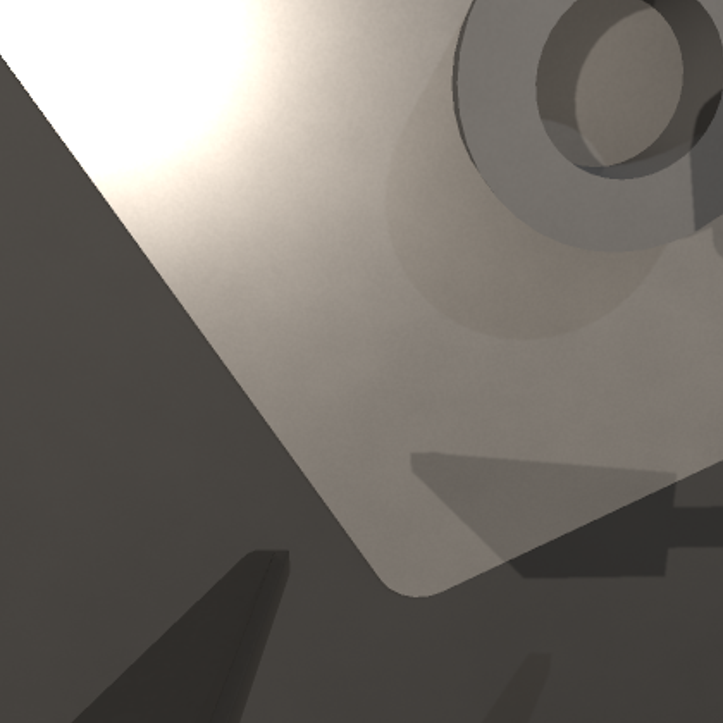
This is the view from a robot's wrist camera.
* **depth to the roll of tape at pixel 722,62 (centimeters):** 11
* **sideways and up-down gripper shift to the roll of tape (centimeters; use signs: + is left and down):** (-3, -8)
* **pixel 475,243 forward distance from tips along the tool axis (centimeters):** 5
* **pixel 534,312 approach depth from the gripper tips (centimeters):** 5
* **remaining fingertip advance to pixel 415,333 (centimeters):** 5
